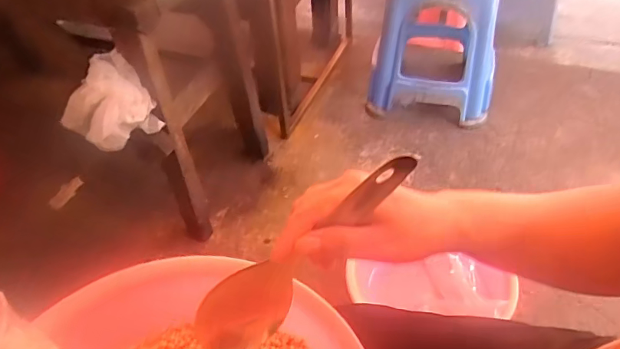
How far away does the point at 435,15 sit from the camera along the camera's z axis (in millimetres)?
1386

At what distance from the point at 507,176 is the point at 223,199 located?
2.482ft

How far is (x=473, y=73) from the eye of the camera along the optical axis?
4.184 feet

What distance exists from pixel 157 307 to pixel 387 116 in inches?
41.82

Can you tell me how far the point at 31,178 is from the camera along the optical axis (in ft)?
4.304

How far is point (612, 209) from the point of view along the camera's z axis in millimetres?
358

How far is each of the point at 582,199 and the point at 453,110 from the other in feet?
3.416

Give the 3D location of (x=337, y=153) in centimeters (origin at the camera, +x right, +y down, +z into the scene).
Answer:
(7.9, -6.1, 137.6)

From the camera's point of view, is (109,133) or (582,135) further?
(582,135)

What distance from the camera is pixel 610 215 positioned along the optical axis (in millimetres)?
354

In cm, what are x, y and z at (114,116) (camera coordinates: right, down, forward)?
(-31.9, -9.4, 79.8)

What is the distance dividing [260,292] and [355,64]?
1.480m

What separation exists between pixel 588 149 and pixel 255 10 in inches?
38.46

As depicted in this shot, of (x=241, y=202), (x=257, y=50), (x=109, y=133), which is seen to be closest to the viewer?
(x=109, y=133)

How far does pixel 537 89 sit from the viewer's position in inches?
58.18

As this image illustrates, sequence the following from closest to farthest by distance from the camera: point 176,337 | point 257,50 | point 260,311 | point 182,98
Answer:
point 260,311, point 176,337, point 182,98, point 257,50

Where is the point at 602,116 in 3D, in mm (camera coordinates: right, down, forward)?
(864, -170, 1392)

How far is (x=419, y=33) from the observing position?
5.254ft

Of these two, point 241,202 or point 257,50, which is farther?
point 257,50

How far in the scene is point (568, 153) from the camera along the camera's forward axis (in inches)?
51.27

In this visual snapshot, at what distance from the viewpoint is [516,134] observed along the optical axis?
53.66 inches

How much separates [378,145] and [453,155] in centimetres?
22.2

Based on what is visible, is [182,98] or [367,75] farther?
[367,75]
